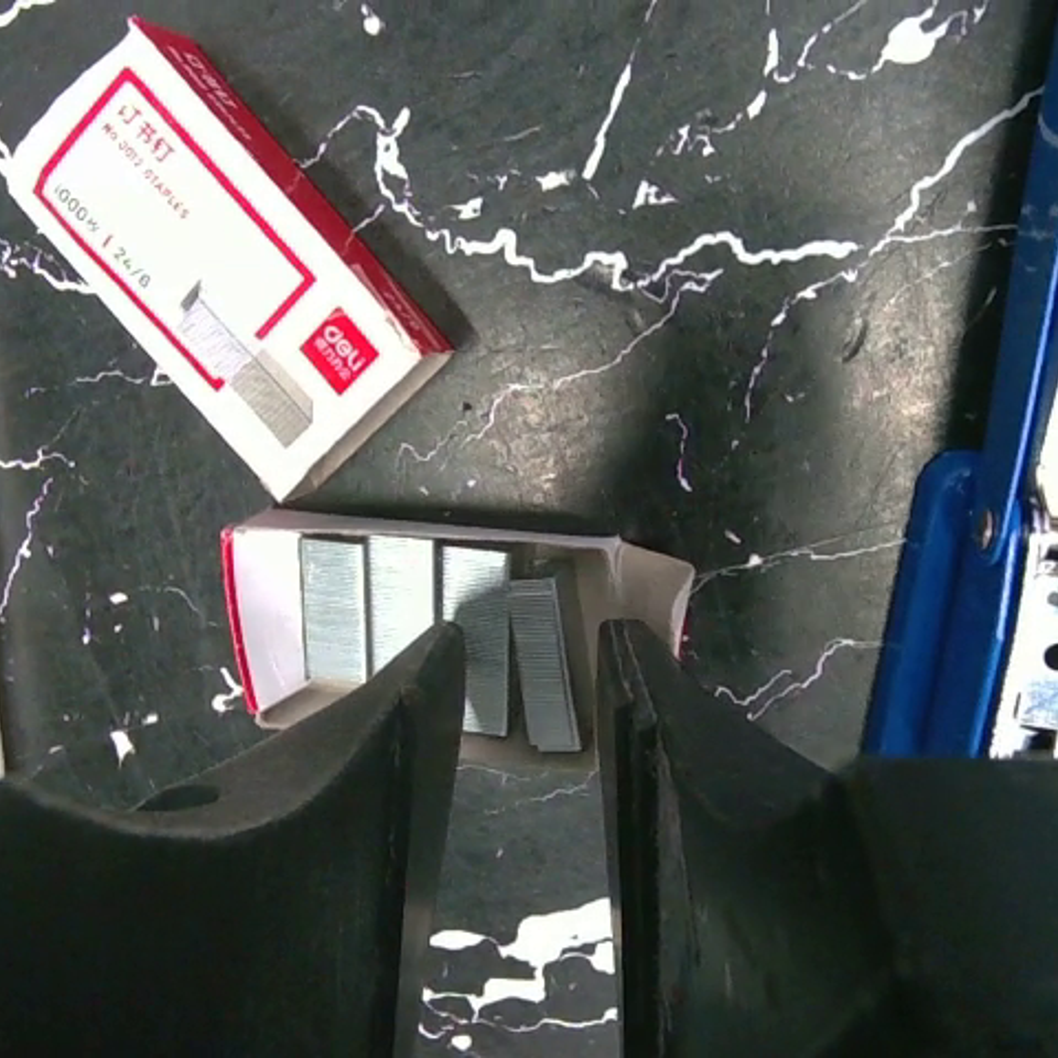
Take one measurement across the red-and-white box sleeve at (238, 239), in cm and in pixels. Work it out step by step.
True size ≈ 3.9 cm
Endpoints: (130, 334), (307, 179)
Apparent size = sqrt((307 - 130)^2 + (334 - 179)^2) = 235 px
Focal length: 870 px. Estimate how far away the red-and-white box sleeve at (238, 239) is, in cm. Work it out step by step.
Distance from the camera = focal length * true size / apparent size = 870 * 3.9 / 235 = 14.4 cm
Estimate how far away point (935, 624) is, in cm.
13.4
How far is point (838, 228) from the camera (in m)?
0.13
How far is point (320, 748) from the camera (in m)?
0.09
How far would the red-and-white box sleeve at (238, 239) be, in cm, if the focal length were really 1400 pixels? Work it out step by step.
Distance from the camera = focal length * true size / apparent size = 1400 * 3.9 / 235 = 23.2 cm
